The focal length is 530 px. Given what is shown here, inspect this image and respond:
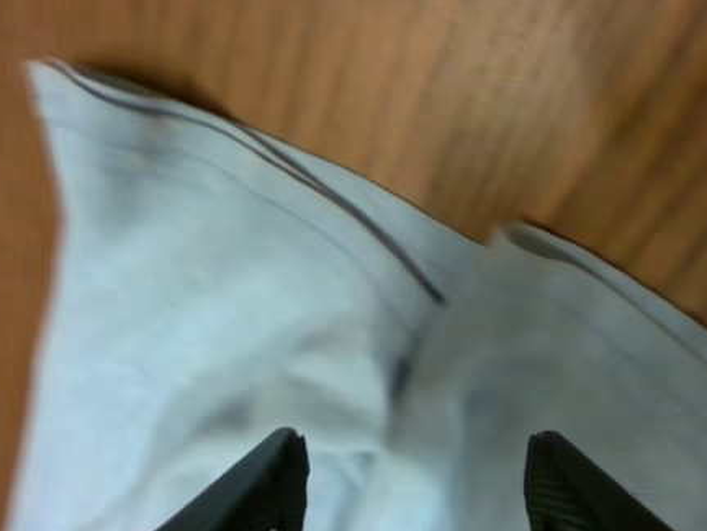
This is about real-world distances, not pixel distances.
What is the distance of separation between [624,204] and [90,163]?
146 mm

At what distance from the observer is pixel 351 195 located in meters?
0.129

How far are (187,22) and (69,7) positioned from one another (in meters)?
0.039

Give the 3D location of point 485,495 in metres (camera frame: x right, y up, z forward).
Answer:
(0.035, -0.061, 0.137)

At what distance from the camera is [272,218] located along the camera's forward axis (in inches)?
5.41

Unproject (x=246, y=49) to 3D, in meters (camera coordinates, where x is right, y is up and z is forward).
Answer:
(-0.025, 0.052, 0.131)

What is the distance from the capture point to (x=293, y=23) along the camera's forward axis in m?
0.124

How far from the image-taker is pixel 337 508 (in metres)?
0.162

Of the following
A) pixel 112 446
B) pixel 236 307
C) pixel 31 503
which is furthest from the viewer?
pixel 31 503

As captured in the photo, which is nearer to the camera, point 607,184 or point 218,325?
point 607,184

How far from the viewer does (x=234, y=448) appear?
17.2 centimetres

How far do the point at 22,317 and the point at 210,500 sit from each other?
0.169 m

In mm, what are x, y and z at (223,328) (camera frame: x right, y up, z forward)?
(-37, -18, 157)

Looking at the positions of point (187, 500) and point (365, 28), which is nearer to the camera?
point (365, 28)

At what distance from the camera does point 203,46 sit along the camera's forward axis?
0.136 meters

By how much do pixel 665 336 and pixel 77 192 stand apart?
0.167 metres

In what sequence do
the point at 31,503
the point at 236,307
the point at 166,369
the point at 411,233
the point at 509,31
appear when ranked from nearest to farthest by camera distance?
the point at 509,31, the point at 411,233, the point at 236,307, the point at 166,369, the point at 31,503

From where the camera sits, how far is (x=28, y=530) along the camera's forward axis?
0.244 m

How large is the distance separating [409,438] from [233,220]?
7.4cm

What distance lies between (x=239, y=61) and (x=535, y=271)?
0.286 ft

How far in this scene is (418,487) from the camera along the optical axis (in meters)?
0.146

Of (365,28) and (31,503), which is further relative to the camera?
(31,503)

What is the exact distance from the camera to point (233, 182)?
0.453 feet
